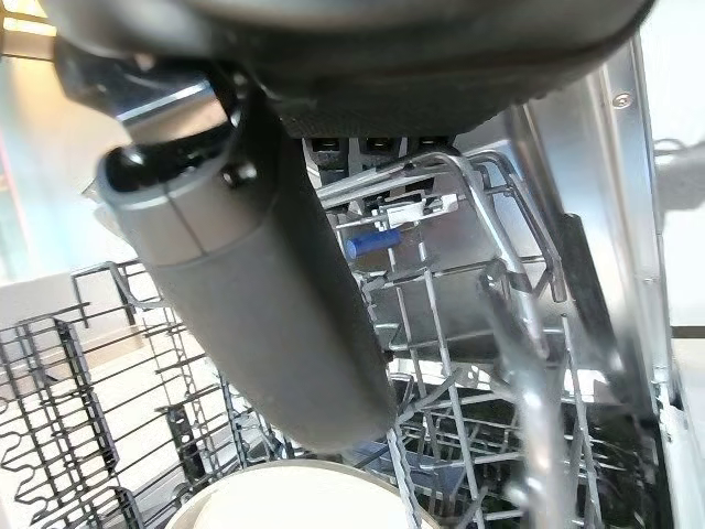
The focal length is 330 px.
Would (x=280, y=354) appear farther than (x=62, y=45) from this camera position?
Yes

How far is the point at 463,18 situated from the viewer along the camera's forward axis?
42 mm

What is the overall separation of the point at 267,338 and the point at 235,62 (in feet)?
0.147

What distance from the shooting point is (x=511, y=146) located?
15.6 cm

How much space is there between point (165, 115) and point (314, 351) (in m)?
0.047

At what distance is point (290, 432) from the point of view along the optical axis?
0.083 metres

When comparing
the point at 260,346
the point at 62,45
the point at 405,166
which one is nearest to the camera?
the point at 62,45

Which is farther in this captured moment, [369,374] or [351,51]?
[369,374]

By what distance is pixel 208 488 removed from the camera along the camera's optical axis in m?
0.232

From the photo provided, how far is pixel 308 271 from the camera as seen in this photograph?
62mm

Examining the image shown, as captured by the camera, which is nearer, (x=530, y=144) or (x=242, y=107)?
(x=242, y=107)

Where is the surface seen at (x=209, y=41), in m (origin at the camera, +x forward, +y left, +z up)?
(0.043, 0.018, 0.030)

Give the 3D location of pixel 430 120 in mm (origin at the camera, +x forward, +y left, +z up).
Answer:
(68, -16, 32)

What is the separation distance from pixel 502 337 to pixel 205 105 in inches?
5.99

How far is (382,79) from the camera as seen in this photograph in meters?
0.052

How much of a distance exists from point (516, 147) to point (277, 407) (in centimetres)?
15.2

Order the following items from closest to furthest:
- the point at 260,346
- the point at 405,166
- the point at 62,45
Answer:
the point at 62,45
the point at 260,346
the point at 405,166

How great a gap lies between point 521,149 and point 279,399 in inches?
5.95

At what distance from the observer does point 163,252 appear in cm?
5.2

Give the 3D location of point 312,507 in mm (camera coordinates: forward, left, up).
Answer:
(214, 26, -151)

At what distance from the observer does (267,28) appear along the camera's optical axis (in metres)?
0.041

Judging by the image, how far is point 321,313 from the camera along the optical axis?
6.5 cm

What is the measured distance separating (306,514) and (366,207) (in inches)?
7.97
